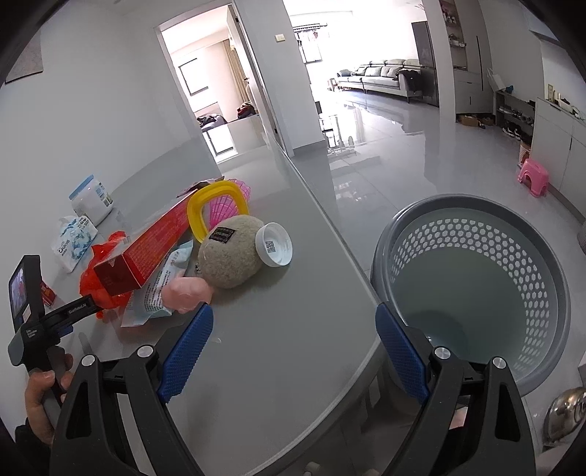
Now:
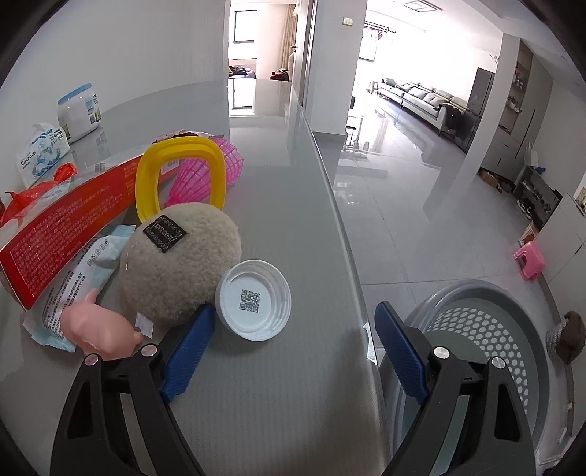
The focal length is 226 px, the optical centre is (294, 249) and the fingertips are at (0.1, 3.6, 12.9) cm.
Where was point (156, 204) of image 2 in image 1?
[205, 228]
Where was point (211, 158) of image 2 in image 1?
[232, 192]
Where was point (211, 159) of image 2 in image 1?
[232, 193]
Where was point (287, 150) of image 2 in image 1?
[280, 173]
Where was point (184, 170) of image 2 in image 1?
[214, 205]
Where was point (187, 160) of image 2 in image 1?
[214, 199]
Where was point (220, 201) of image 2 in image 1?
[246, 212]
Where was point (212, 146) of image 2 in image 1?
[231, 184]
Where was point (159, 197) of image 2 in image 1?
[205, 224]
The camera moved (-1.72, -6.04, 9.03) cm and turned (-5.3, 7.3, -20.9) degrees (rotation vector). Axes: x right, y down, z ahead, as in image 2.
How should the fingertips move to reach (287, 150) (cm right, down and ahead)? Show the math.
In image 1: (280, 173)
Lens distortion: too large to triangulate
Depth ~ 26.3 cm
Right of the camera ~ -0.9 cm
Down from the camera ~ -12.4 cm
Offset = (right, down, depth) - fingertips = (-0.9, -12.4, 26.3) - (0.1, 3.6, 12.9) = (-1.0, -16.0, 13.4) cm
Would the fingertips close on that exact spot? no
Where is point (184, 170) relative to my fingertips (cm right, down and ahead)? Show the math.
In image 1: (214, 205)
Lens distortion: too large to triangulate
Depth ~ 17.1 cm
Right of the camera ~ -9.6 cm
Down from the camera ~ -6.9 cm
Offset = (right, down, depth) - fingertips = (-9.6, -6.9, 17.1) - (0.1, 3.6, 12.9) = (-9.7, -10.5, 4.2) cm
Would the fingertips close on that exact spot? no
